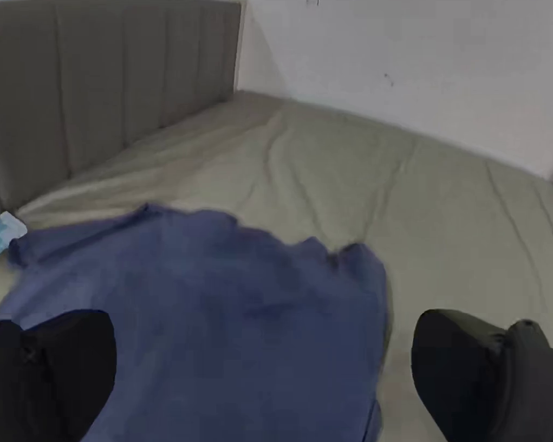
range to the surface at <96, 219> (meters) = 0.433
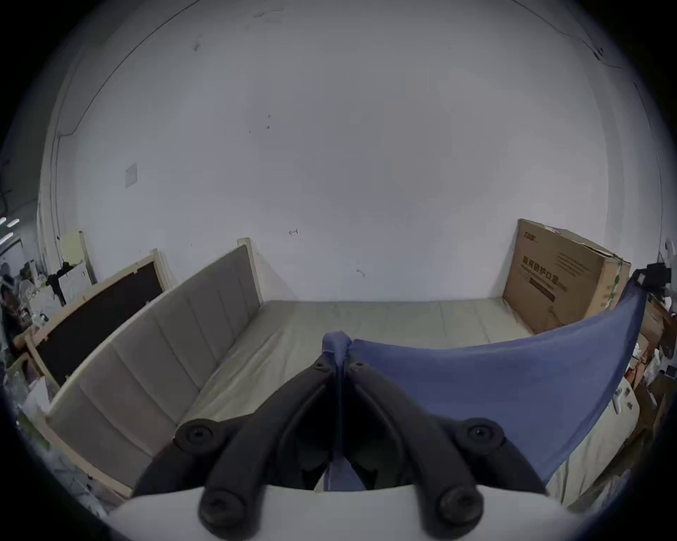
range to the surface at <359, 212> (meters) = 0.909
